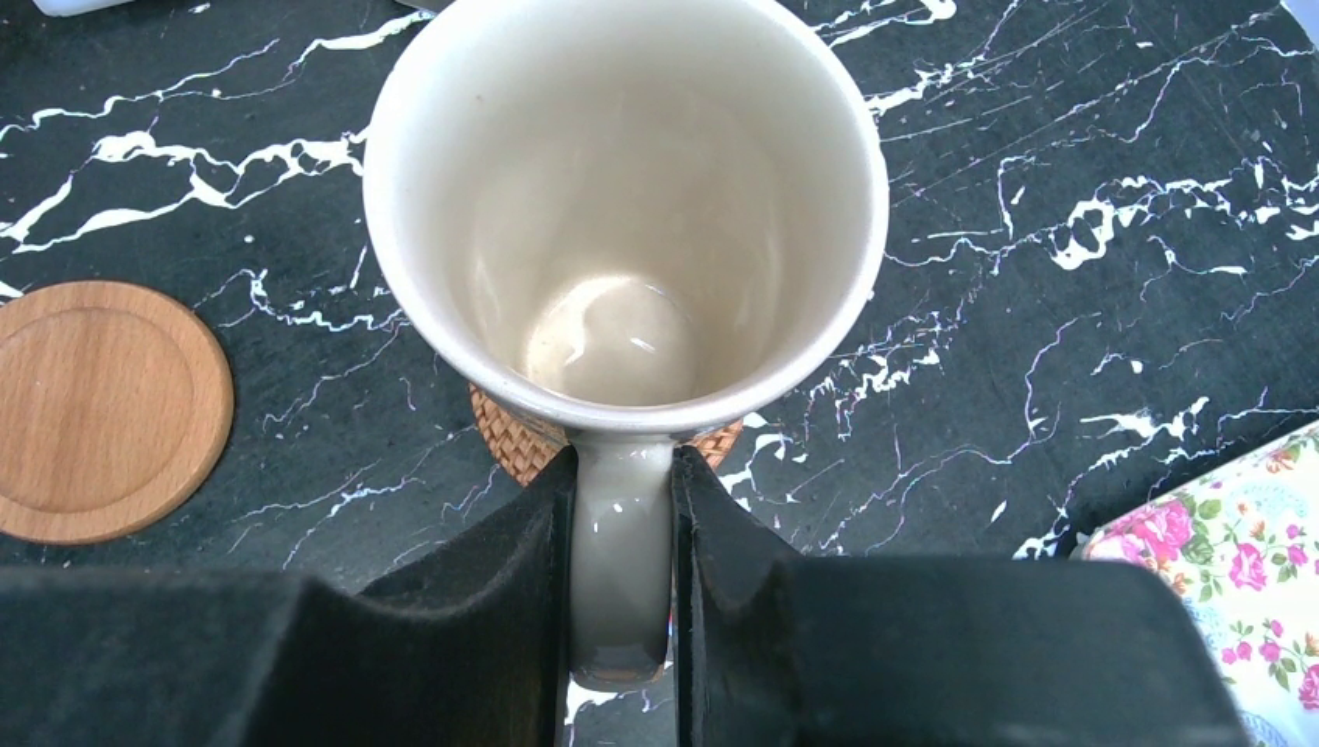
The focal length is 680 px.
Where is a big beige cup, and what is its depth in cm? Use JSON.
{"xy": [624, 185], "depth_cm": 16.4}
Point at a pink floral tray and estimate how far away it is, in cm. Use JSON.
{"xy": [1224, 536], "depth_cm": 28.0}
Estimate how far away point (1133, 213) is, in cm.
30.7
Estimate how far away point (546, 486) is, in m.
0.114
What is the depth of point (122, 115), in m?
0.251
